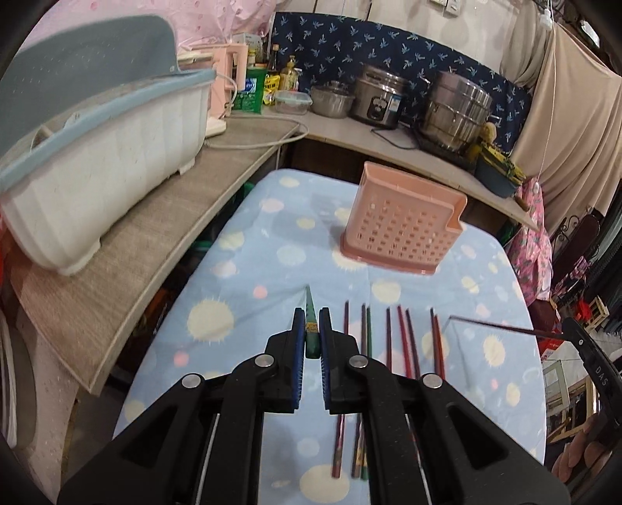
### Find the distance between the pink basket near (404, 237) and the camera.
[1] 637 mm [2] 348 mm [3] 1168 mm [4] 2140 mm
[2] 348 mm

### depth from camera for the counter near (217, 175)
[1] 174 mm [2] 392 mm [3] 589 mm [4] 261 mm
[2] 392 mm

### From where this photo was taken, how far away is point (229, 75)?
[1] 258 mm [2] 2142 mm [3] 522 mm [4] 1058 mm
[3] 522 mm

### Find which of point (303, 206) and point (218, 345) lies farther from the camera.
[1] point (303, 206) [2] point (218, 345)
[1] point (303, 206)

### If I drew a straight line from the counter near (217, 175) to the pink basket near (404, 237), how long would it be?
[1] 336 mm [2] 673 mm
[1] 336 mm

